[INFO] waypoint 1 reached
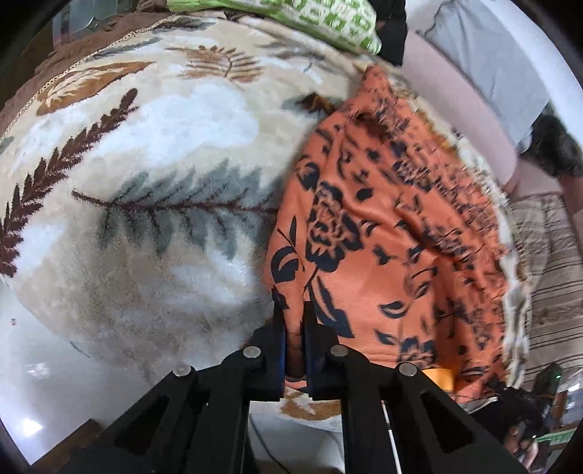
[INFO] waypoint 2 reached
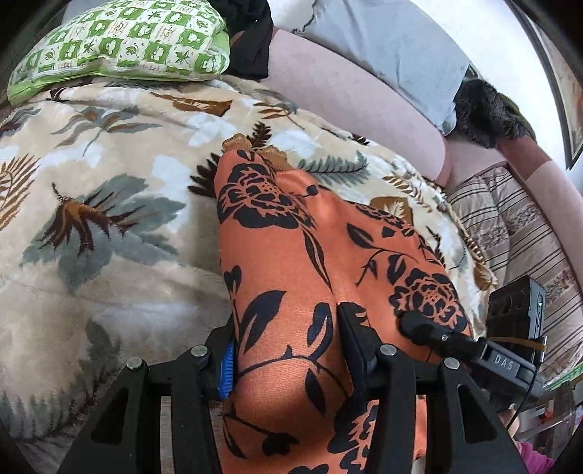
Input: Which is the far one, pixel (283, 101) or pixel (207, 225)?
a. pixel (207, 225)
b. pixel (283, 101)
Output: b. pixel (283, 101)
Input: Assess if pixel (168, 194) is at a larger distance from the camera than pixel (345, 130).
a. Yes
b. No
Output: b. No
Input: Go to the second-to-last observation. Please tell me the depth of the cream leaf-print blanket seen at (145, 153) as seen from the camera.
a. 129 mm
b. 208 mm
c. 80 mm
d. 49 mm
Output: a. 129 mm
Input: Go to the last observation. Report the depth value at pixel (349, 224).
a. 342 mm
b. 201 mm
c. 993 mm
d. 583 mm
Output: b. 201 mm
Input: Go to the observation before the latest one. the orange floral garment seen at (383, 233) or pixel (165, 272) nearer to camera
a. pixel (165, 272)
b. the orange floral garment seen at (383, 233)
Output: a. pixel (165, 272)
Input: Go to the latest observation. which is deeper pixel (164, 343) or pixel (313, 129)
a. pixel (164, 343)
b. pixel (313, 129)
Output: b. pixel (313, 129)
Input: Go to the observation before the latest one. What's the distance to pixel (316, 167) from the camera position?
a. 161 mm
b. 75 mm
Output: a. 161 mm
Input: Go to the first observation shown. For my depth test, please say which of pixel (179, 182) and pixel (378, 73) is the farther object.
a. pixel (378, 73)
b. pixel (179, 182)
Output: a. pixel (378, 73)
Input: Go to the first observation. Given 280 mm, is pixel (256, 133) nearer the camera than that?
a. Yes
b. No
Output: a. Yes
